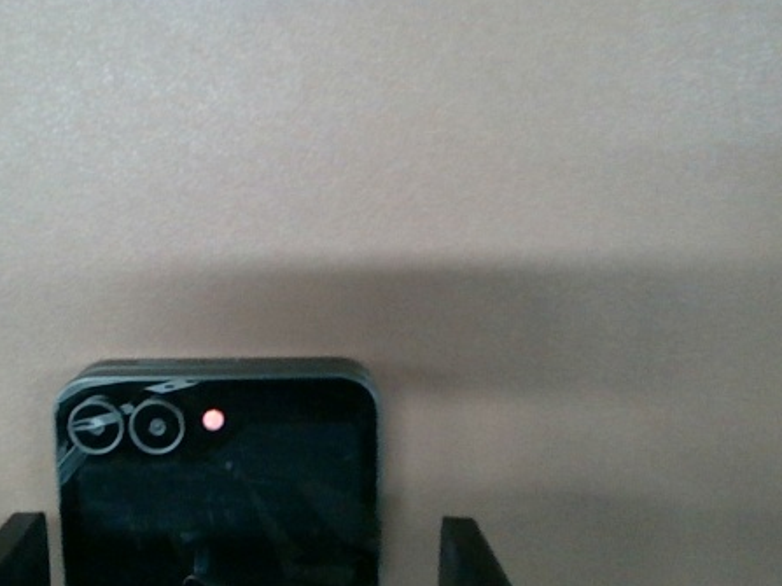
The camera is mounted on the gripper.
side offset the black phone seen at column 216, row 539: 7 mm left.
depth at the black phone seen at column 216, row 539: 149 mm.
